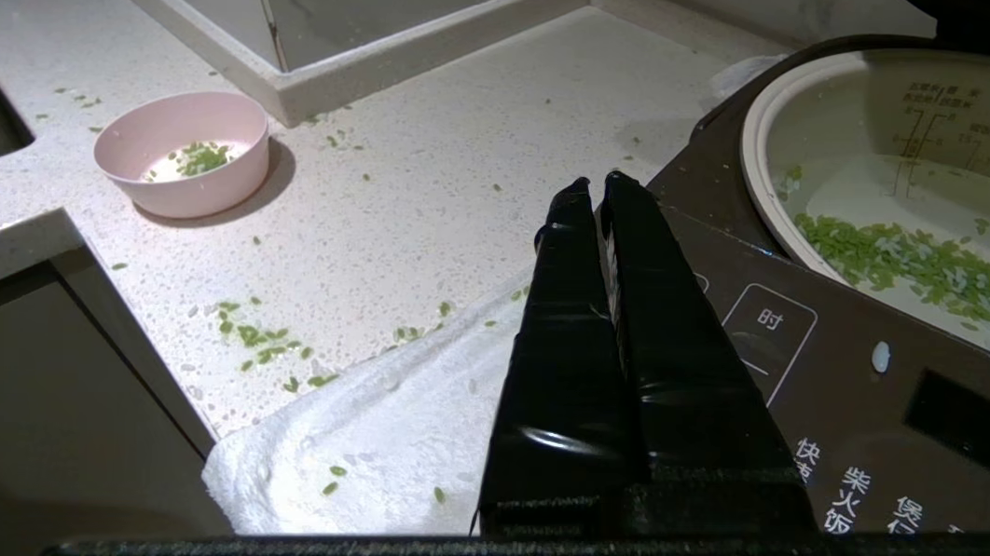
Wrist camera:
(1) Before I do anything, I need to know how wide the pale pink bowl is.
1) 69 millimeters
2) 120 millimeters
Solution: 2
